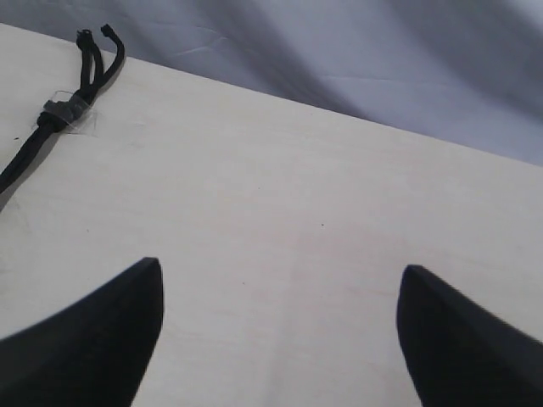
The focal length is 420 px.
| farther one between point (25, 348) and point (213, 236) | Point (213, 236) |
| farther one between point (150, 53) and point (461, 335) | Point (150, 53) |
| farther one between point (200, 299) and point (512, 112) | Point (512, 112) |
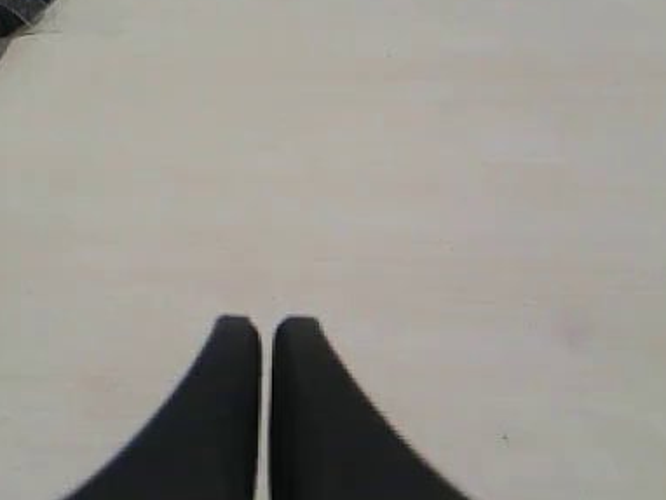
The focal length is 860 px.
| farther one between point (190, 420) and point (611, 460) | Point (611, 460) |
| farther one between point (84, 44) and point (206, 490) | Point (84, 44) |
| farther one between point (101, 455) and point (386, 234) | Point (386, 234) |
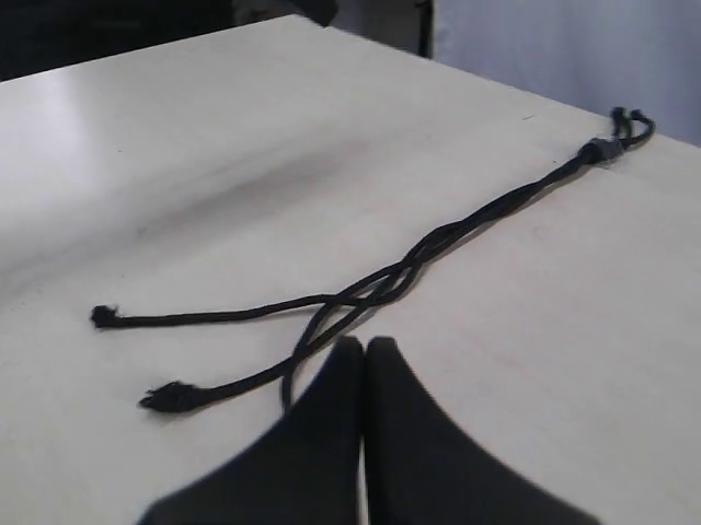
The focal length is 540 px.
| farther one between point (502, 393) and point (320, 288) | Point (320, 288) |
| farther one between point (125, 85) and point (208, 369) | Point (125, 85) |
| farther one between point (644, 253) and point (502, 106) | Point (502, 106) |
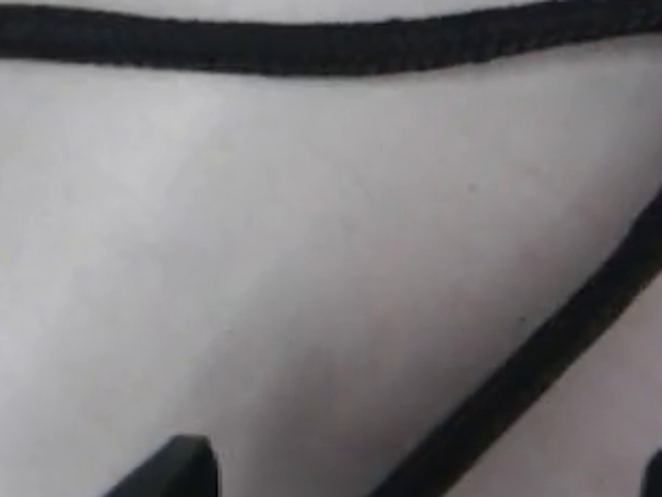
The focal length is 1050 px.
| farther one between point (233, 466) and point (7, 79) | Point (7, 79) |
